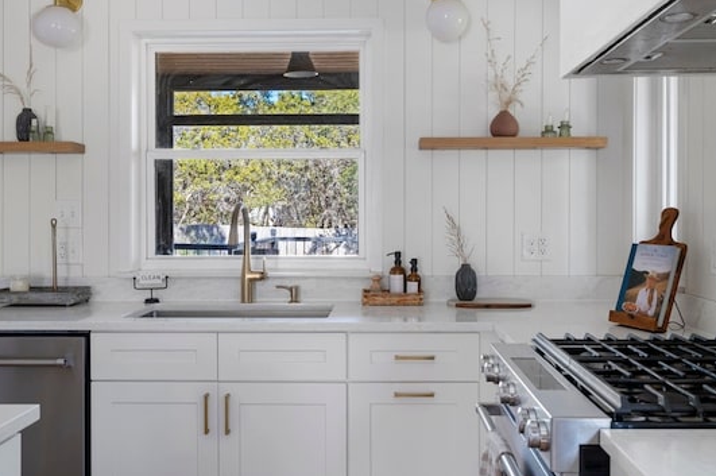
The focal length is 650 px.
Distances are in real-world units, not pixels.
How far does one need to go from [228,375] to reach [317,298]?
64 cm

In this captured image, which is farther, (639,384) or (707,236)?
(707,236)

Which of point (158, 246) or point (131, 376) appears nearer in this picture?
point (131, 376)

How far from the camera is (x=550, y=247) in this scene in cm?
285

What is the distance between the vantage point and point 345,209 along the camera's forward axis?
2980mm

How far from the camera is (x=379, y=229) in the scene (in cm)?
287

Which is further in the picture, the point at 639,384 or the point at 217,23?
the point at 217,23

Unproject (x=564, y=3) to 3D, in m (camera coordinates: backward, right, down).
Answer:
(-1.69, 0.54, -0.62)

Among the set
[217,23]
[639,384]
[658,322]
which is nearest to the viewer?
[639,384]

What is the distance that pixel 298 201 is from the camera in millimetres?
2987

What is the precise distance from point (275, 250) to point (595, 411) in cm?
203

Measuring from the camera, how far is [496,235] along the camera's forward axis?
287 centimetres

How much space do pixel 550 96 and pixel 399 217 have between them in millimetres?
848

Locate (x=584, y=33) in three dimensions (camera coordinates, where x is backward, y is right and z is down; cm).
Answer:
(-150, 53, -48)

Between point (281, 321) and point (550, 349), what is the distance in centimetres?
109

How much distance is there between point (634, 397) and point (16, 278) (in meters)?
2.61

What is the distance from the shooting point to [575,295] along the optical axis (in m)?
2.84

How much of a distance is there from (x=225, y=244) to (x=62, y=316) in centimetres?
78

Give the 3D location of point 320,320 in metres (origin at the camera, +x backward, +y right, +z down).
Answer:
(-2.39, -0.14, 0.30)

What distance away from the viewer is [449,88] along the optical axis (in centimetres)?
285

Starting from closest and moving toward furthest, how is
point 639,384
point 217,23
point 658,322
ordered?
point 639,384, point 658,322, point 217,23

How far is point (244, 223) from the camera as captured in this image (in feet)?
9.38

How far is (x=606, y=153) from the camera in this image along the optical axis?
9.28 ft
